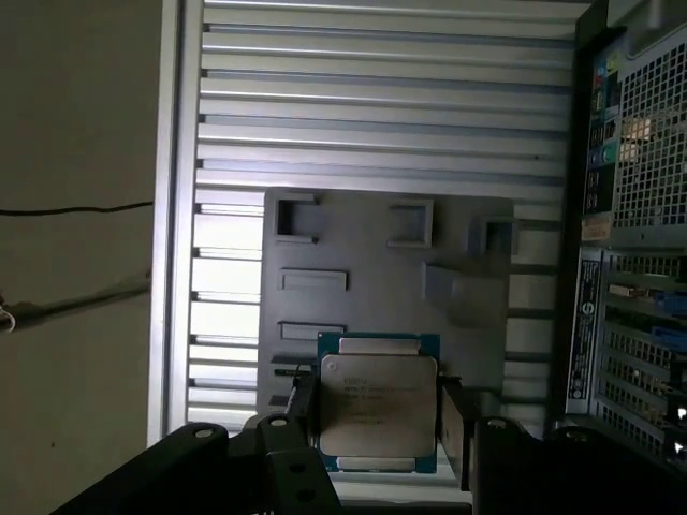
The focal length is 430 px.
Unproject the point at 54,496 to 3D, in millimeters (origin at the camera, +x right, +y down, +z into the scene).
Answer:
(-890, 716, 1287)

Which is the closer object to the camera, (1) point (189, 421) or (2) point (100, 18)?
(1) point (189, 421)

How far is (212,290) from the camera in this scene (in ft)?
1.25

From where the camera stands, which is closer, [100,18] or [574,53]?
[574,53]

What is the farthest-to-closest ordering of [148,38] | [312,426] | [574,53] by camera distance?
1. [148,38]
2. [574,53]
3. [312,426]

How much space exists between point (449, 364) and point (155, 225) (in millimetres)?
290

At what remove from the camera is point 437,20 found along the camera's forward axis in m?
0.37

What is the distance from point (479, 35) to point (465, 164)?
112mm

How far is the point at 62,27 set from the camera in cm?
119.3

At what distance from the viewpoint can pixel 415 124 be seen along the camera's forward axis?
0.37 meters

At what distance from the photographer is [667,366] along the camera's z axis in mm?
276

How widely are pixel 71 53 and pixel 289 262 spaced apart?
125.2cm

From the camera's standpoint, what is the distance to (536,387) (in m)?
0.38

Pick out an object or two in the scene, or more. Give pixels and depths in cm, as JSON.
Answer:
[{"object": "grey tray", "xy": [366, 240], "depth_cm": 37.1}, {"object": "cpu", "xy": [377, 413], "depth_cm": 15.5}]

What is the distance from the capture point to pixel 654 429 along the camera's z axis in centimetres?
28.4

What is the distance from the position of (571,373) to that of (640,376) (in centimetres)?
6.2

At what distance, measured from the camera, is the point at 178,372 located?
15.18 inches

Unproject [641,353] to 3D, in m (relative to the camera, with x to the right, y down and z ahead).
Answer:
(0.214, 0.065, 0.302)
